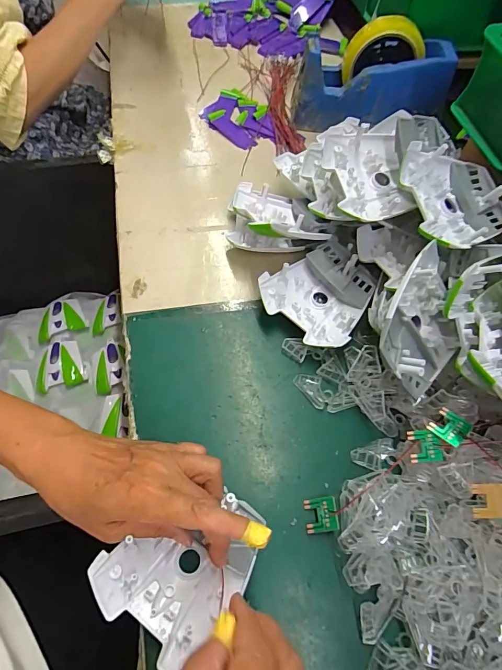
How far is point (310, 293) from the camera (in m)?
0.376
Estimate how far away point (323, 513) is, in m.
0.304
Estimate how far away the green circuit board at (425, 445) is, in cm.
30.6
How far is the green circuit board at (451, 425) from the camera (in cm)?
30.6
